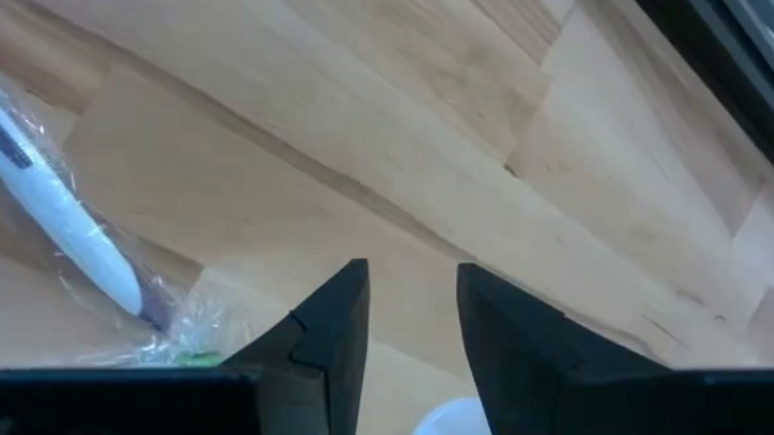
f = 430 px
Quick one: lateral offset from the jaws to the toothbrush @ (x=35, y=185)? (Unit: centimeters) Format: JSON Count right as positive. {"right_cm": -10.2}
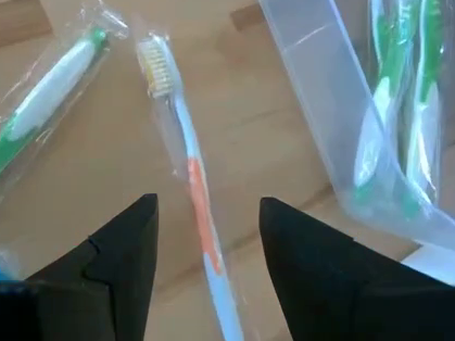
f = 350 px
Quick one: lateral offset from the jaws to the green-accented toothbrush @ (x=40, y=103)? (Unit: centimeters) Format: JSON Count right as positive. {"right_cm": -7.6}
